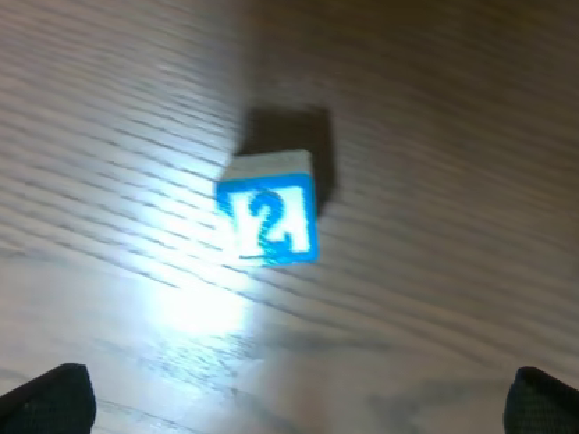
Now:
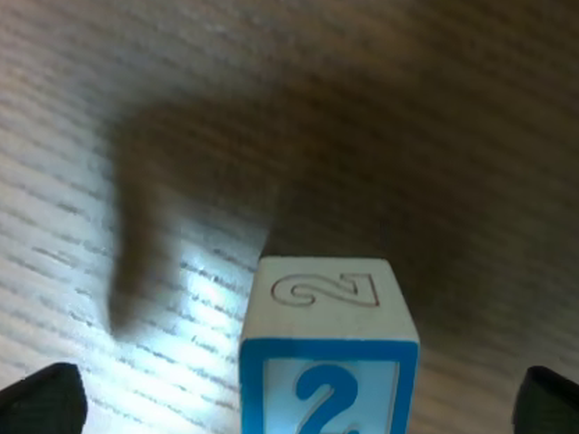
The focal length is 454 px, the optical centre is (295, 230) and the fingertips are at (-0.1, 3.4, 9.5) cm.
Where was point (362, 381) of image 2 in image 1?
[285, 201]
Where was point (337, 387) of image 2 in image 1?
[271, 206]
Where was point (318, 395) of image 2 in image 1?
[262, 213]
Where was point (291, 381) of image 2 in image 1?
[245, 206]
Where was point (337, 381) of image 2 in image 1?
[271, 203]
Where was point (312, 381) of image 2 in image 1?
[257, 204]
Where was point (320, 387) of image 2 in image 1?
[262, 207]
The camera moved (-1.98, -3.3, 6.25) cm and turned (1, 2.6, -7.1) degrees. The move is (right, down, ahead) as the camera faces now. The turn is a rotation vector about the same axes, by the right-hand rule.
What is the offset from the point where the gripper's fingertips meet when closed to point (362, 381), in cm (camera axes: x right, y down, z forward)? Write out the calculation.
In image 1: (285, 201)
Lens distortion: small
Corrected for the turn = (285, 201) rotated by (-1, -2.6, 7.1) degrees = (268, 207)
Parallax in y = 207 - 381 = -174 px
Pixels from centre = 207 - 230 = -23 px
Depth = (focal length * move down - pixels from centre * move ahead) / parallax = (454 * (-3.3) - (-23) * 6.25) / (-174) = (-1498.2 - (-143.75)) / (-174) = -1354.45 / (-174) = 7.8 cm
Right of the camera = (x - centre x) * depth / focal length = (362 - 295) * 7.8 / 454 = 1.2 cm
Down from the camera = (y - centre y) * depth / focal length = (381 - 230) * 7.8 / 454 = 2.6 cm
From the fingertips = (right, down, depth) - fingertips = (1.2, 2.6, 7.8) - (-0.1, 3.4, 9.5) = (1.3, -0.8, -1.7) cm
Between the fingers? maybe
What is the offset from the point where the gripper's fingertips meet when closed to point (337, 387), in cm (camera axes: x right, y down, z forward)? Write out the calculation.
In image 1: (271, 206)
Lens distortion: small
Corrected for the turn = (271, 206) rotated by (-1, -2.6, 7.1) degrees = (253, 210)
Parallax in y = 210 - 387 = -177 px
Pixels from centre = 210 - 230 = -20 px
Depth = (focal length * move down - pixels from centre * move ahead) / parallax = (454 * (-3.3) - (-20) * 6.25) / (-177) = (-1498.2 - (-125)) / (-177) = -1373.2 / (-177) = 7.8 cm
Right of the camera = (x - centre x) * depth / focal length = (337 - 295) * 7.8 / 454 = 0.7 cm
Down from the camera = (y - centre y) * depth / focal length = (387 - 230) * 7.8 / 454 = 2.7 cm
From the fingertips = (right, down, depth) - fingertips = (0.7, 2.7, 7.8) - (-0.1, 3.4, 9.5) = (0.8, -0.7, -1.7) cm
Between the fingers? maybe
